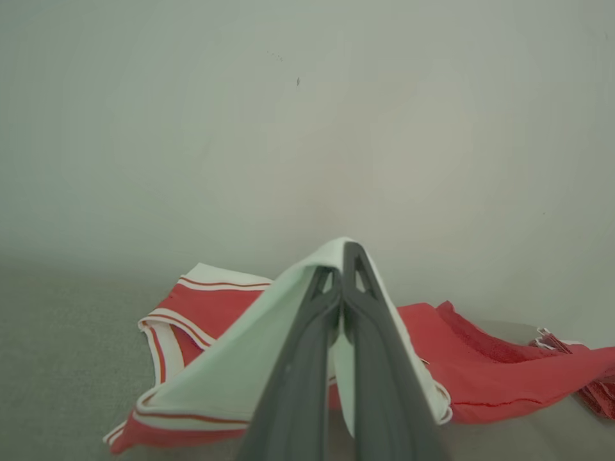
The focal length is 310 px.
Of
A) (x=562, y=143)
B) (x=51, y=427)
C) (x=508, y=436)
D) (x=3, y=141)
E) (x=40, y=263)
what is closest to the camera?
(x=51, y=427)

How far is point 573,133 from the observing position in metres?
0.534

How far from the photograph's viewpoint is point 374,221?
1.730ft

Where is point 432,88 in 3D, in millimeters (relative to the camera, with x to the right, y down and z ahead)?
(183, -209, 446)

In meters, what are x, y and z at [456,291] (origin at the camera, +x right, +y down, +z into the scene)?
(0.329, 0.134, 0.651)

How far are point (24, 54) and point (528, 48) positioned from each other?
25.72 inches

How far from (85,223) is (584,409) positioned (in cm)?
72.4

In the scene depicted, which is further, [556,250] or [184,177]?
[556,250]

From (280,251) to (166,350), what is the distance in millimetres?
250

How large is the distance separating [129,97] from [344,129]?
10.59 inches

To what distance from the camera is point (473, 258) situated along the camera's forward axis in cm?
61.9

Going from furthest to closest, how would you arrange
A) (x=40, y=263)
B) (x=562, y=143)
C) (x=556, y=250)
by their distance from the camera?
(x=556, y=250) > (x=562, y=143) > (x=40, y=263)

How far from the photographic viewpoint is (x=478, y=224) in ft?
1.908

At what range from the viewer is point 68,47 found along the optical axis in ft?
1.145

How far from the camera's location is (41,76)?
0.355 m

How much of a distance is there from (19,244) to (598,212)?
1.079m

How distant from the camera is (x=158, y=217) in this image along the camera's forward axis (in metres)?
0.449

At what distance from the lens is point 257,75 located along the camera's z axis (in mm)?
397

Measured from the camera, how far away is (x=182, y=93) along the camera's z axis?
0.390 meters

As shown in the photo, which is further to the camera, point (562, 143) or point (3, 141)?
point (562, 143)

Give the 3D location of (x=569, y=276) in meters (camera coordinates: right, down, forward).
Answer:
(0.683, 0.118, 0.729)

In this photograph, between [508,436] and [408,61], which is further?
[408,61]

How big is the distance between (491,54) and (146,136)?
19.46 inches
